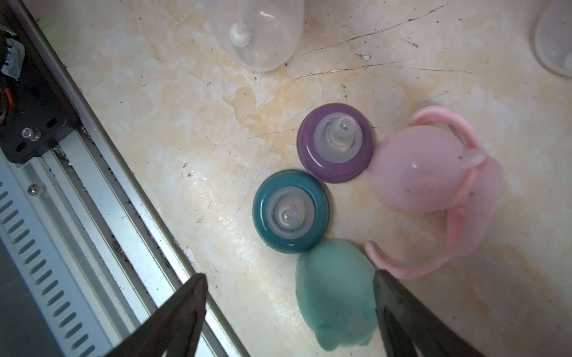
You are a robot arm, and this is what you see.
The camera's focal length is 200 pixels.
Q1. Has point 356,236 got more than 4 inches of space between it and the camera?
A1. yes

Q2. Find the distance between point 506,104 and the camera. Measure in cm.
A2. 18.6 centimetres

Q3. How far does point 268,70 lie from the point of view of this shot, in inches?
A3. 7.8 inches

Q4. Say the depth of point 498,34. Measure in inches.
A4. 7.6 inches

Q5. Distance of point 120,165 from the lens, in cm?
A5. 19.4 centimetres

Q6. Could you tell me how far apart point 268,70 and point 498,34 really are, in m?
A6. 0.226 metres

